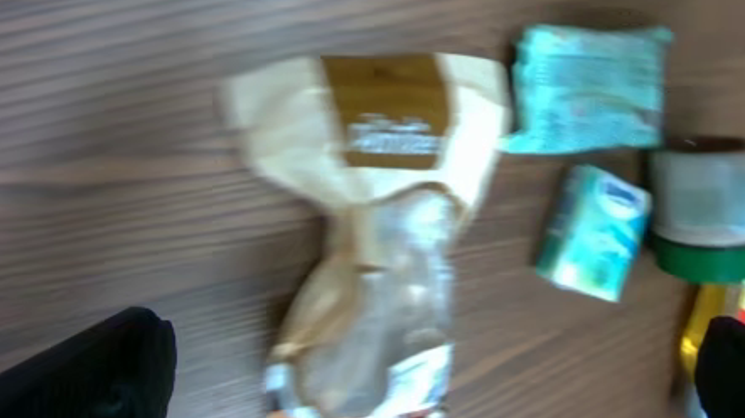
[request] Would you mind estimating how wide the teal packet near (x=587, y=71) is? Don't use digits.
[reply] Seven centimetres
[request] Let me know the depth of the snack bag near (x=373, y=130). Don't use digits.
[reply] Twenty-five centimetres
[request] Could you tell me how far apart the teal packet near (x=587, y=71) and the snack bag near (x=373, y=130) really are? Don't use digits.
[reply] Fourteen centimetres
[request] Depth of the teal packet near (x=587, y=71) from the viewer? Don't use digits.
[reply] Thirty-two centimetres
